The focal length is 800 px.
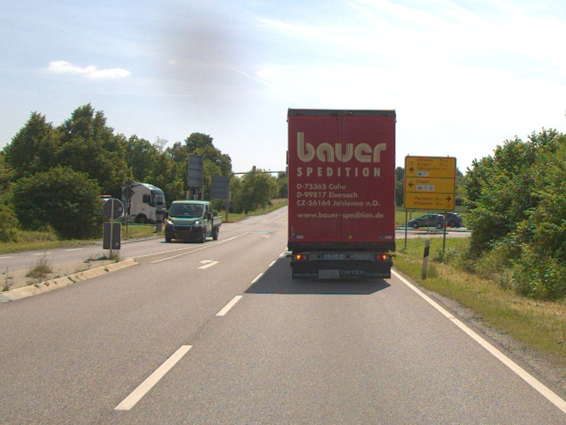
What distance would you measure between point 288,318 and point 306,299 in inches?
114

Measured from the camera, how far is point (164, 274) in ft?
67.1

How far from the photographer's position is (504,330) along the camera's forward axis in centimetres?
1086

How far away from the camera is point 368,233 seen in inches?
727

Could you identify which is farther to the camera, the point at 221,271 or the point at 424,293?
the point at 221,271

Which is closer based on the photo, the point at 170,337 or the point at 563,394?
the point at 563,394

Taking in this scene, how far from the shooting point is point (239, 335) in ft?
33.8

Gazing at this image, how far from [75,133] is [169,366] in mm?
63527

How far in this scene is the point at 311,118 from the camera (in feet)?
60.8

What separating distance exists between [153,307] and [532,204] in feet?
50.8

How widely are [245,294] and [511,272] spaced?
9.82m

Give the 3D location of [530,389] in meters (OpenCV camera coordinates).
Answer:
(2.24, 1.52, 7.04)

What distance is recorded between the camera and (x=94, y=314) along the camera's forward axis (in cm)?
1237

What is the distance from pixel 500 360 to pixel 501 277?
14.3 metres

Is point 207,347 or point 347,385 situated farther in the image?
point 207,347

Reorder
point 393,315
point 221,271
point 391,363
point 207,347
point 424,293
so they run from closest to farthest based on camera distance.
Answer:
point 391,363, point 207,347, point 393,315, point 424,293, point 221,271

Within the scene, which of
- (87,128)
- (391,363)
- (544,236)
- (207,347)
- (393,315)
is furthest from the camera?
(87,128)

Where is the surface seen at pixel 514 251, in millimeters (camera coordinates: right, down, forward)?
(7104, 1123, 23996)

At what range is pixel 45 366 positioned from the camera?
27.2 ft

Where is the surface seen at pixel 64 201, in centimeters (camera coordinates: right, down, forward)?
(-1382, -69, 5190)

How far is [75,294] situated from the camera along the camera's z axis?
15.1m

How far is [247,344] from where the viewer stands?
31.7 ft

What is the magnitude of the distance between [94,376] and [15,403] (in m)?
1.19
